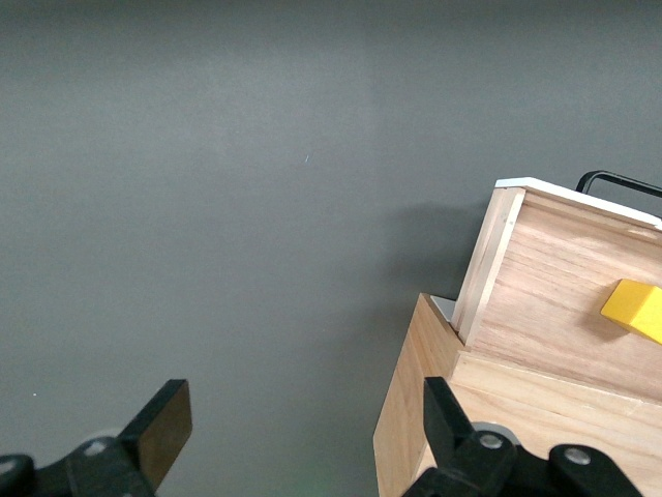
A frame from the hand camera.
- Am I to the right of the yellow cube near column 633, row 305, meaning I should slide left?
[A] Yes
[B] No
- B
